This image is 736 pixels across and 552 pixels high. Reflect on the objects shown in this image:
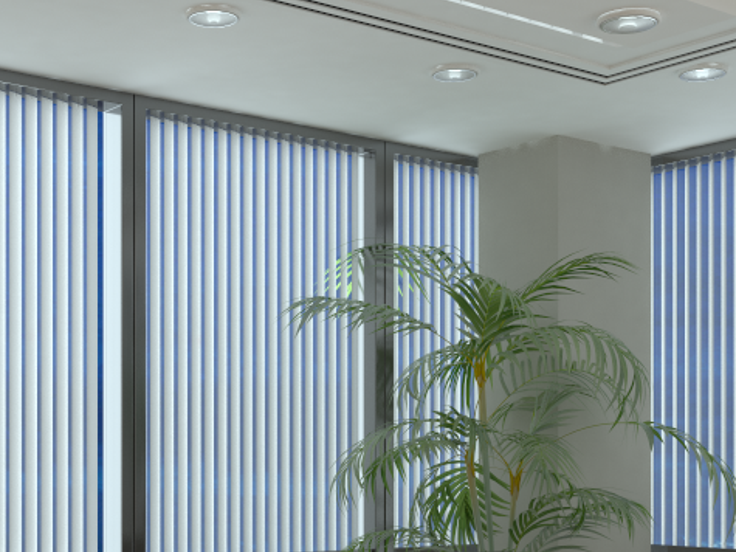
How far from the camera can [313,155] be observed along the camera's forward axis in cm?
762

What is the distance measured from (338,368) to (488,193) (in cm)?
138

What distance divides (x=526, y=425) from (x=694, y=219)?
1610mm

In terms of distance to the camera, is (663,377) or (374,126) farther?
(663,377)

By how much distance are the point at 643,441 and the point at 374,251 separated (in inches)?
75.5

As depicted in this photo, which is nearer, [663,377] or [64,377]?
[64,377]

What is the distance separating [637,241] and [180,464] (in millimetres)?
3020

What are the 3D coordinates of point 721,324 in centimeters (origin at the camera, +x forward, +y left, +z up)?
(799, -200, -29)

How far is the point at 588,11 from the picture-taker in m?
5.12

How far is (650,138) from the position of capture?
310 inches

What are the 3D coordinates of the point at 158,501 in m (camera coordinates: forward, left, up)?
(6.68, 1.04, -1.12)

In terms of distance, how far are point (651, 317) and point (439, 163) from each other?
157 centimetres

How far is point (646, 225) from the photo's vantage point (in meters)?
8.15

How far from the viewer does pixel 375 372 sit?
7.55m

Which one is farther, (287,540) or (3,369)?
(287,540)

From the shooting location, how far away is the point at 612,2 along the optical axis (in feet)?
16.5

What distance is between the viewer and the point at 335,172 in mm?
7669

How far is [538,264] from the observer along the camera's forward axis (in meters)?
7.73

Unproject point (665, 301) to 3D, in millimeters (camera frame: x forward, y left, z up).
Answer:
(8301, -1747, -167)

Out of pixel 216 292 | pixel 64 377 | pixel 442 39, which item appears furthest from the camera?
pixel 216 292

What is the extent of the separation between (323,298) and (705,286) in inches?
97.5

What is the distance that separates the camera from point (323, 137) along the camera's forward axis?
748 cm

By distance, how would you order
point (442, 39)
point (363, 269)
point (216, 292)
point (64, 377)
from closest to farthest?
1. point (442, 39)
2. point (64, 377)
3. point (216, 292)
4. point (363, 269)
